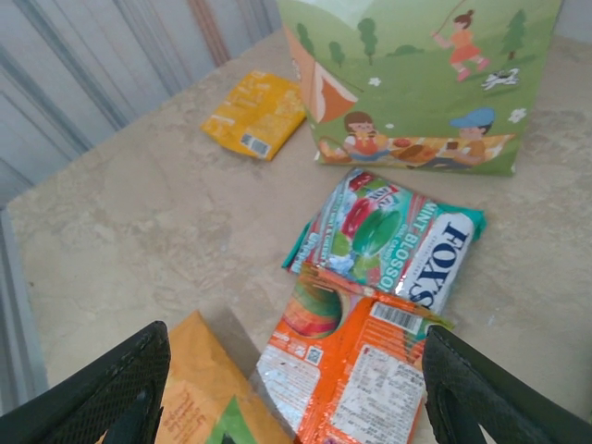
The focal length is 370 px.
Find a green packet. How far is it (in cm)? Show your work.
Location: (400, 242)
Opposite edges: (314, 216), (460, 267)
Size in the image = sqrt((460 - 314)^2 + (267 - 216)^2) = 155 px
Actual size: about 13.7 cm
Distance = focal length * actual size / size in the image = 370 * 13.7 / 155 = 32.7 cm
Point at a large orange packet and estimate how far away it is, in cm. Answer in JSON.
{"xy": [338, 375], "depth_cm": 26.2}
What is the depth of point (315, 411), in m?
0.256
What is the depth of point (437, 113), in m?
0.299
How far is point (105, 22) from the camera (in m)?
0.556
